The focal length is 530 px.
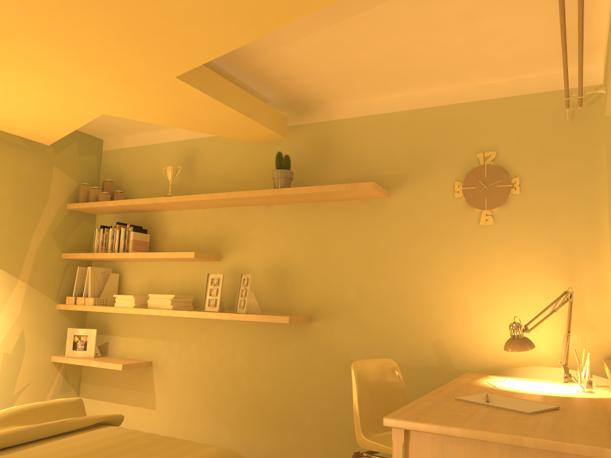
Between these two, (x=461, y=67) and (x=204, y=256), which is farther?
(x=204, y=256)

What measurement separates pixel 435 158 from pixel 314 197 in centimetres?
79

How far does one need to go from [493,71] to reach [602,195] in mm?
901

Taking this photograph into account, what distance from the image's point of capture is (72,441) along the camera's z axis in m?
2.31

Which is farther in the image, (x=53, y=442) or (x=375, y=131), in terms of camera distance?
(x=375, y=131)

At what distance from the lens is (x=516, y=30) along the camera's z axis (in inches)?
100

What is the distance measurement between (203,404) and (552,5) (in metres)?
3.21

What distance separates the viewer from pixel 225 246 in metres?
3.86

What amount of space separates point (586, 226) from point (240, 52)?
2.08m

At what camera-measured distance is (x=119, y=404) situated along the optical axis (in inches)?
162

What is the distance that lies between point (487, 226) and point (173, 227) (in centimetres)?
233

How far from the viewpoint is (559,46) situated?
2680 millimetres

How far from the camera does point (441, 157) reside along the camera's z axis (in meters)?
3.22

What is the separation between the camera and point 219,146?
402 cm

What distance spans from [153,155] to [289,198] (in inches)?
57.9

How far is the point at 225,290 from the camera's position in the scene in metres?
3.81

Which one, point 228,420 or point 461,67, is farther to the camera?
point 228,420

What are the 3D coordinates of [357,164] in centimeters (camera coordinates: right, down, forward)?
(34, -42, 347)

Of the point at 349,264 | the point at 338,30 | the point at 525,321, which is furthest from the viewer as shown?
the point at 349,264

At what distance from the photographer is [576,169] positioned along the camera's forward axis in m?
2.87

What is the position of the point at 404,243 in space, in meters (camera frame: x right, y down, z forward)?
(0.61, 0.09, 3.25)

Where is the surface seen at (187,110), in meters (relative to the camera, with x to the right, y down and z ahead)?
(-0.69, -0.70, 3.10)

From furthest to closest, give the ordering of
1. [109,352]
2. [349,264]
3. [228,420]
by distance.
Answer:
[109,352] > [228,420] > [349,264]
